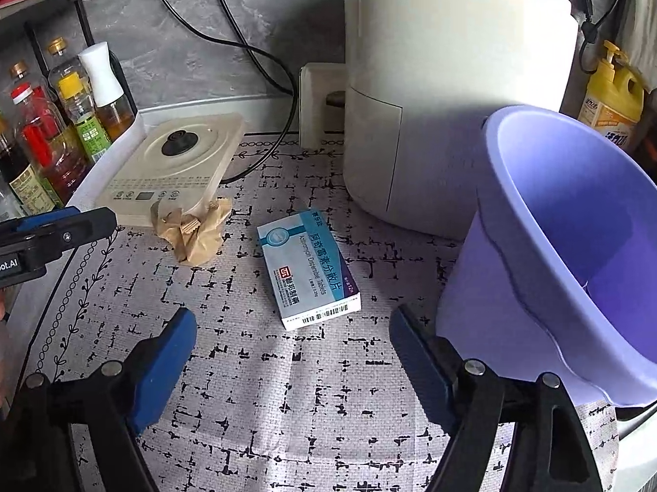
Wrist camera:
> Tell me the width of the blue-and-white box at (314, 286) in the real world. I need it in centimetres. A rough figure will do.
6 centimetres
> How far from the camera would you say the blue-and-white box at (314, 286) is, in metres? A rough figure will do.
0.23 metres
